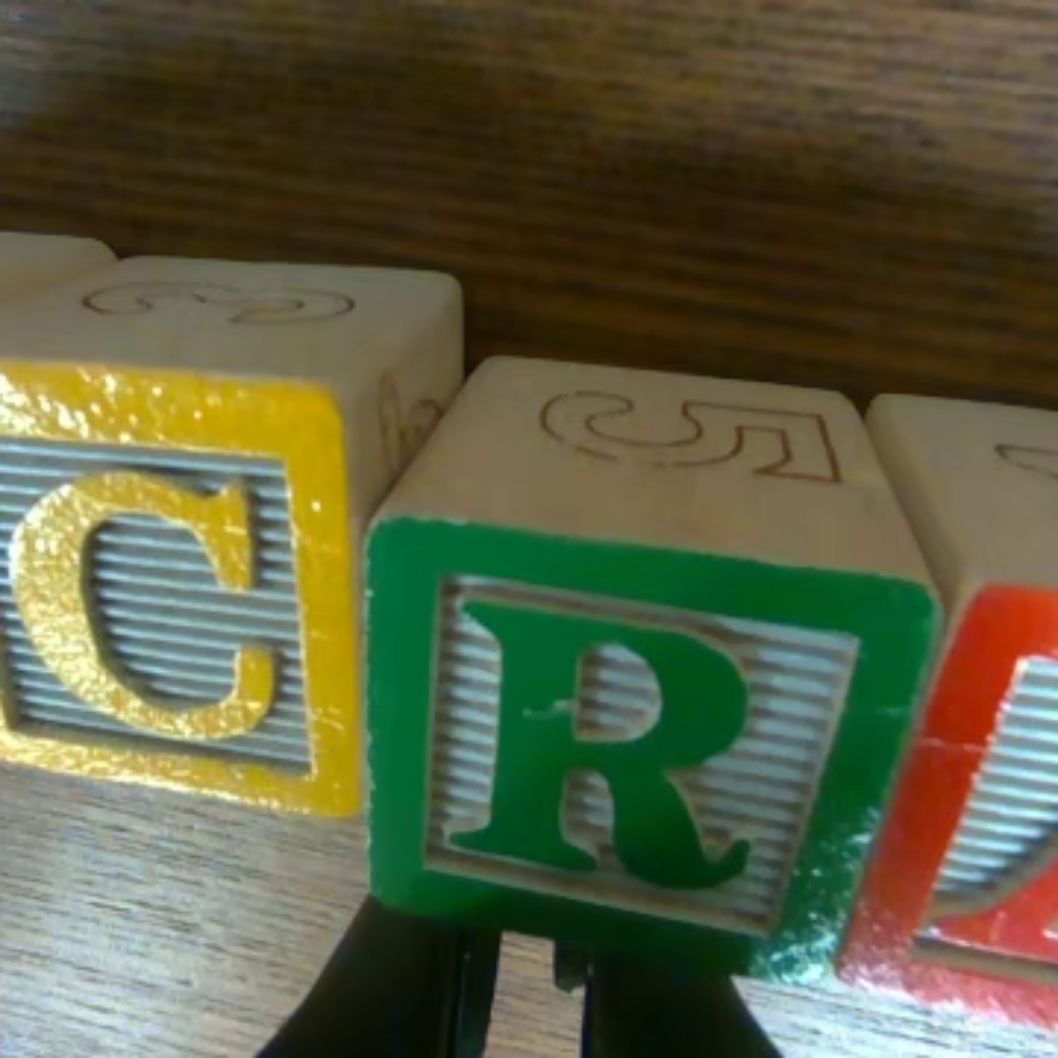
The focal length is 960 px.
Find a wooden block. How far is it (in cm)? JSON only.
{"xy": [648, 618], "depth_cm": 5.0}
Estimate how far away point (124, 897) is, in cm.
11.8
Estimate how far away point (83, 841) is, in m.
0.115
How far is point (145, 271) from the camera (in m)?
0.074
